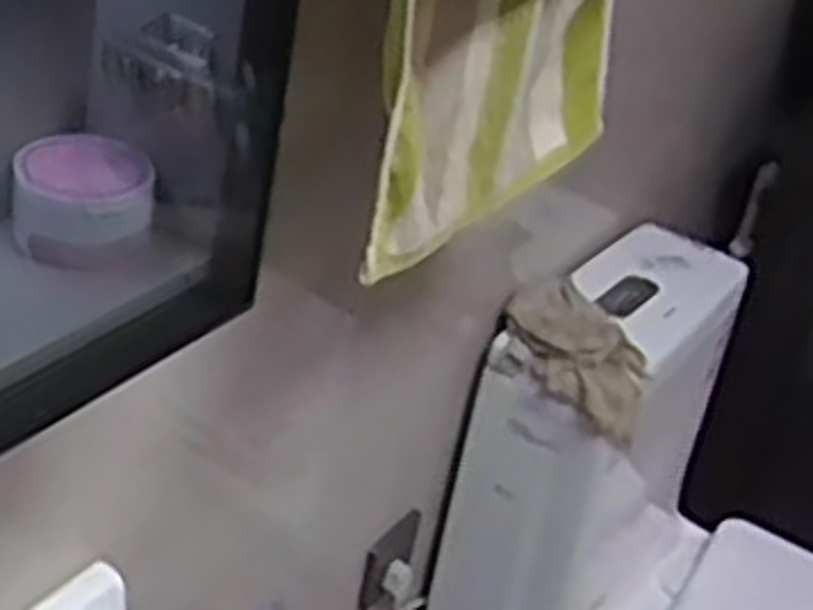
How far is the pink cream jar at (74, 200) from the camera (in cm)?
64.5
